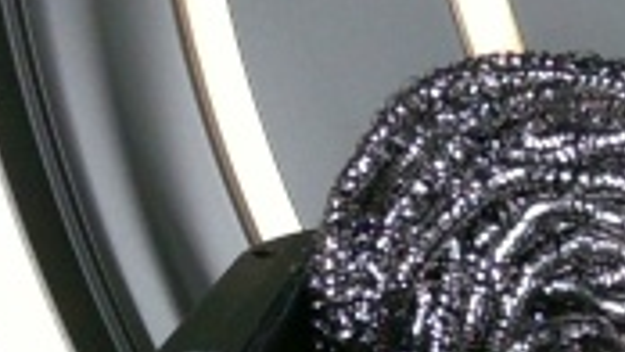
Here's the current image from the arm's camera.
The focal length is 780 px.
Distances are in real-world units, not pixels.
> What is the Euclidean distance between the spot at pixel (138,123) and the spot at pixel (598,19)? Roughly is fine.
~71 mm
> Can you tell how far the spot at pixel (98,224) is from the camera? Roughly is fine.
~128 mm
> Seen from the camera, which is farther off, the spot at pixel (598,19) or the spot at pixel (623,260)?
the spot at pixel (598,19)
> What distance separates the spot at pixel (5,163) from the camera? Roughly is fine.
~135 mm
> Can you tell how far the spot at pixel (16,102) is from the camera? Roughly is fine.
~134 mm
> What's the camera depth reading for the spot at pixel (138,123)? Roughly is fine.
~127 mm
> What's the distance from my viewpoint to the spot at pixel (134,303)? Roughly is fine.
~127 mm
